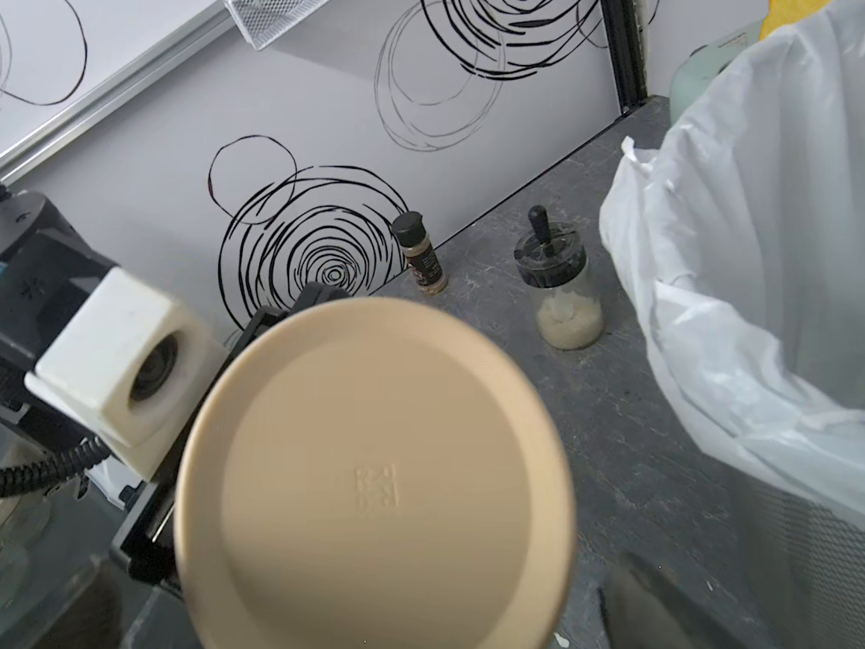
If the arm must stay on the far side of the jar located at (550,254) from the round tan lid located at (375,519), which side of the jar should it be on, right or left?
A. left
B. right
B
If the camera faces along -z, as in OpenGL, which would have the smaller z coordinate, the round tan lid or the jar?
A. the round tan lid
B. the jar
B
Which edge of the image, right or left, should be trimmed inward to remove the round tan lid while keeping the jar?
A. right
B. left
B
